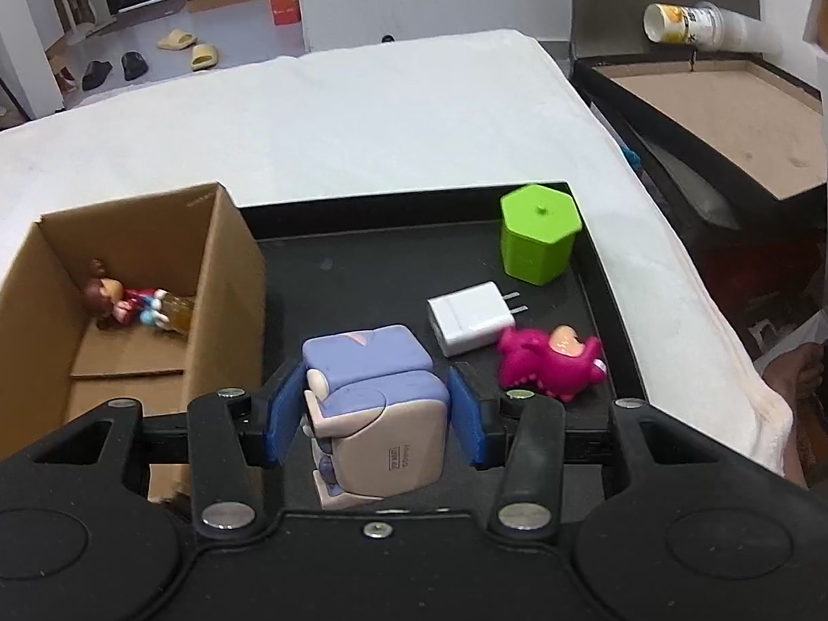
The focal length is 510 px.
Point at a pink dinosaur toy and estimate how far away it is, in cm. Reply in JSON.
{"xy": [550, 361], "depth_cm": 26.3}
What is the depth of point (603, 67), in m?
0.571
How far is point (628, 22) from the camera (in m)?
0.649
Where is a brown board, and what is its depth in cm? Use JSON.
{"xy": [722, 107], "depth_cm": 53.0}
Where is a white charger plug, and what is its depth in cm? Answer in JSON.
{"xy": [472, 317], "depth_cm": 29.7}
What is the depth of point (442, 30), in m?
1.525
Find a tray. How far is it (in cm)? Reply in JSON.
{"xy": [364, 270], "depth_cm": 35.9}
